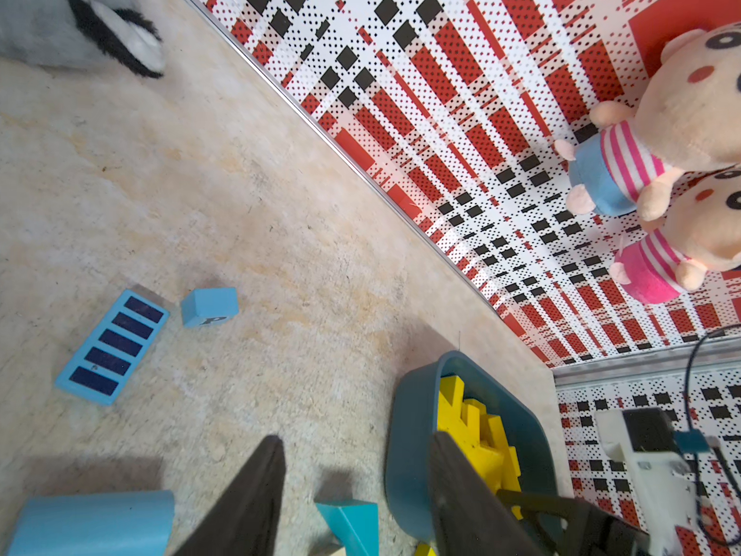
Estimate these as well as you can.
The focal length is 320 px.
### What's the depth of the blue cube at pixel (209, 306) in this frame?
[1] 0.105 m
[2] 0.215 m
2

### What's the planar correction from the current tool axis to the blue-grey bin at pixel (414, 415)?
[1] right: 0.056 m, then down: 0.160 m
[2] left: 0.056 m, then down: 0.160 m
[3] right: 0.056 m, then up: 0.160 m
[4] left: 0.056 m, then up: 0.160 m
1

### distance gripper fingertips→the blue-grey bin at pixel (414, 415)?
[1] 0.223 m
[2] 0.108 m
1

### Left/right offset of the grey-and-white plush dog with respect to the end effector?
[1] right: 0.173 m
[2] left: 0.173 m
2

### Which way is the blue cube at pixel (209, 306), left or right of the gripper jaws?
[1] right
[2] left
2

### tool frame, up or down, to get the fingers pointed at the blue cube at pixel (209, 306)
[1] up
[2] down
2

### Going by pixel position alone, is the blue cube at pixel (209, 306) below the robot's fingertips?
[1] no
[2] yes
1

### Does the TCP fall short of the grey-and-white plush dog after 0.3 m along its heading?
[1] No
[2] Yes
1

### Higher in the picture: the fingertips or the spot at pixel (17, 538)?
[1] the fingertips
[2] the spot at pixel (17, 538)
1

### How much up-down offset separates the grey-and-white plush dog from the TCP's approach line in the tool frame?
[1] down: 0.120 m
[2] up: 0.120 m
2

